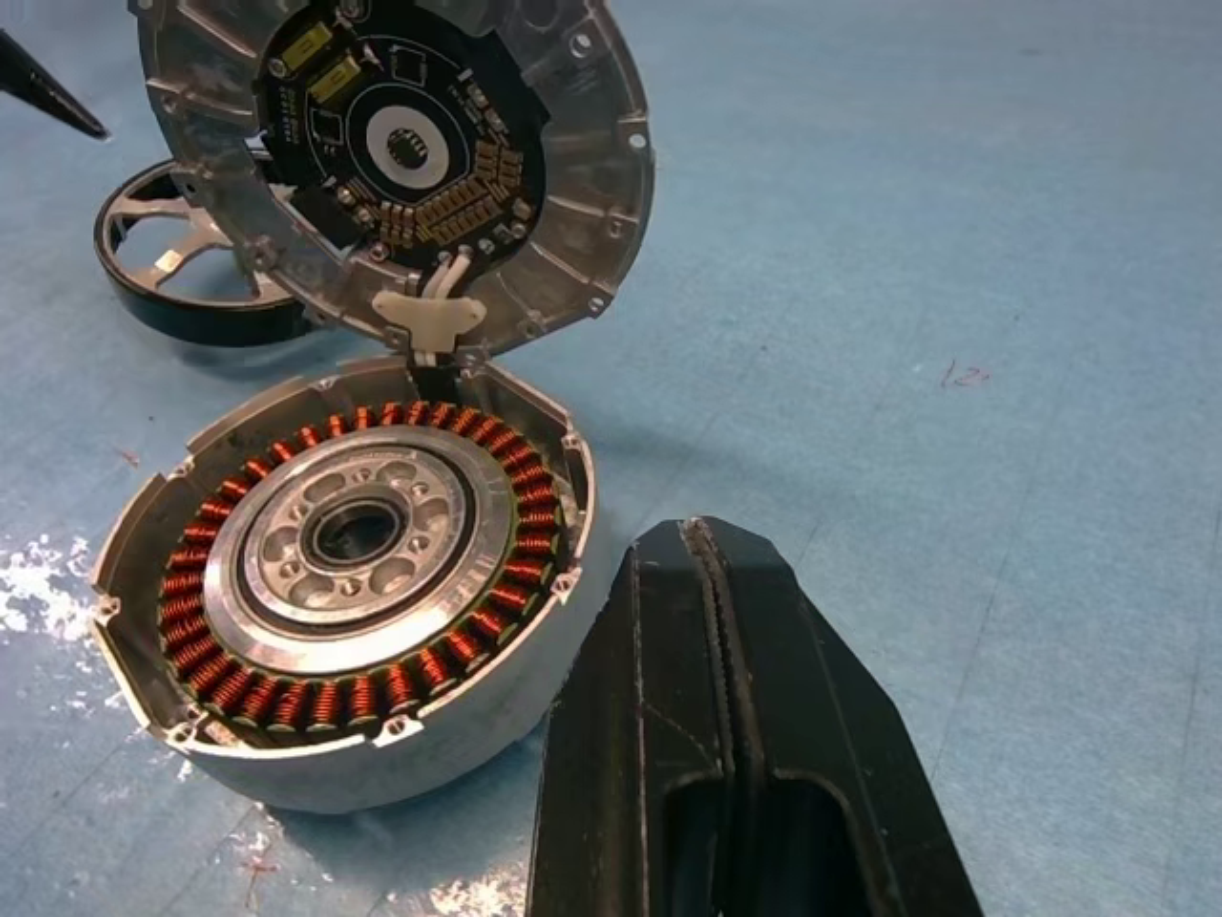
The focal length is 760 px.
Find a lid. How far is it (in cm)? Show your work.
Pixel: (461, 144)
Edge pixels: (180, 180), (652, 180)
Span in pixels = 652 - 180 = 472 px
Physical span: about 9.7 cm
Depth = focal length * physical span / span in pixels = 760 * 9.7 / 472 = 15.6 cm
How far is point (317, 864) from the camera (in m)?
0.141
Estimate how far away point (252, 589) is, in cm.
14.7
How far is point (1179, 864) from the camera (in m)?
0.125
